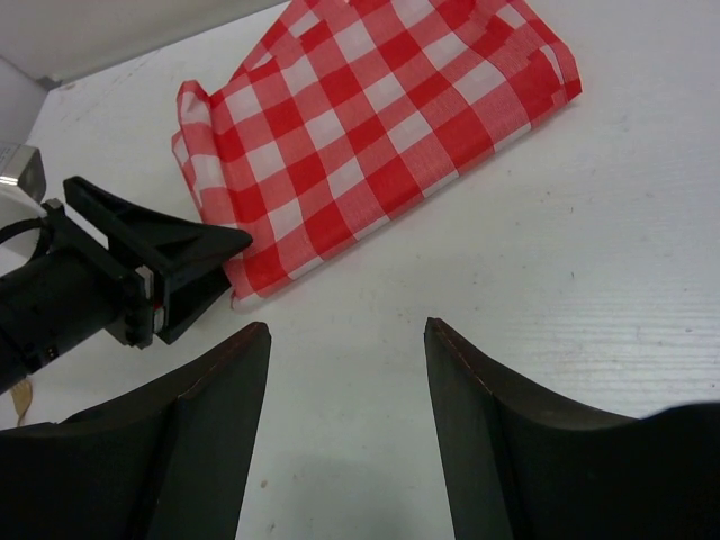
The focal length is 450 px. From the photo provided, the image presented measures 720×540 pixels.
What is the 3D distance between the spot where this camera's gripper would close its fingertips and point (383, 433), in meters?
0.15

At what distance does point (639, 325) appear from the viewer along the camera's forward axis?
0.788ft

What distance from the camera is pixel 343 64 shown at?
38.6cm

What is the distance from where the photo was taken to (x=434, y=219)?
0.32 meters

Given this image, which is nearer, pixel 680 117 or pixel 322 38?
pixel 680 117

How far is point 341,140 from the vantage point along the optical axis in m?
0.36

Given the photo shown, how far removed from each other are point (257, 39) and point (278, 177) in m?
0.22

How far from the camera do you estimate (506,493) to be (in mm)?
66

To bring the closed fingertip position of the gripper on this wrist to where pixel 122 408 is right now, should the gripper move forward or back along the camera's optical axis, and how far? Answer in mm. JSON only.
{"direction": "back", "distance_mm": 71}

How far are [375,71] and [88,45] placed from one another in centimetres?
51.7

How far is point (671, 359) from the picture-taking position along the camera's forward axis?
229mm

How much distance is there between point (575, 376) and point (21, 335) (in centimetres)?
29.9

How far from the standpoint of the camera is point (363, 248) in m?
0.33

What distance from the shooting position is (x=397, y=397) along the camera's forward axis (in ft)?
0.92

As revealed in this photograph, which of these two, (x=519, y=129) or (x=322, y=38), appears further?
(x=322, y=38)

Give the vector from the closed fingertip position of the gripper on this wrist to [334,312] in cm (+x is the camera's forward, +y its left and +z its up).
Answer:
(17.5, 1.5, -0.9)

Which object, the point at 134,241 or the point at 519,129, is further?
the point at 519,129

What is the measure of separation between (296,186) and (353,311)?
0.391ft

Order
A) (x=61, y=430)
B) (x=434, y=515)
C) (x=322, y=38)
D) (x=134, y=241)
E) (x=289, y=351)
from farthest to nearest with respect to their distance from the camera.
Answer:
(x=322, y=38) > (x=289, y=351) > (x=134, y=241) > (x=434, y=515) > (x=61, y=430)

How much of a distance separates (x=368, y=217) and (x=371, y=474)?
171 millimetres

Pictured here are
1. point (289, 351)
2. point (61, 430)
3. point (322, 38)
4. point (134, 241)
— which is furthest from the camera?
point (322, 38)

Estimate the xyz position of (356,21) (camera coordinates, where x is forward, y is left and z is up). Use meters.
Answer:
(0.392, 0.006, 0.223)

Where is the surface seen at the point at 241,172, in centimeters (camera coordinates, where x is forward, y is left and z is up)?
(38.5, 10.5, 8.7)

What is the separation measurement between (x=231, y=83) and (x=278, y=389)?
0.29m

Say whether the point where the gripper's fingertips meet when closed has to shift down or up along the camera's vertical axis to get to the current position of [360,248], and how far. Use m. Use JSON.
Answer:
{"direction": "up", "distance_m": 0.038}

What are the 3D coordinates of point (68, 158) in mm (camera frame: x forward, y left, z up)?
(582, 390, 153)

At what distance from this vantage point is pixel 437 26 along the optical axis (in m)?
0.36
